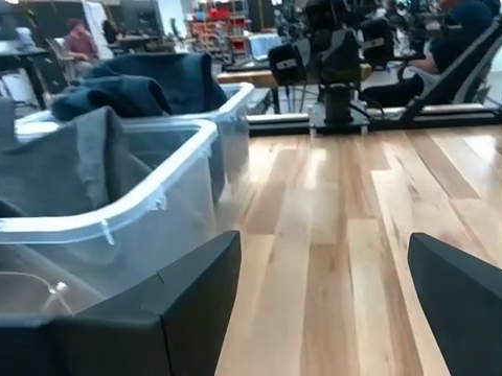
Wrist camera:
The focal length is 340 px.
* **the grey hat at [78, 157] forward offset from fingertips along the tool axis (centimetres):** 20
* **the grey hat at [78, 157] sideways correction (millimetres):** left by 215
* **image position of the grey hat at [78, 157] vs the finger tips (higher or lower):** higher
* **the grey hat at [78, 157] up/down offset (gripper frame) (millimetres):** down by 21
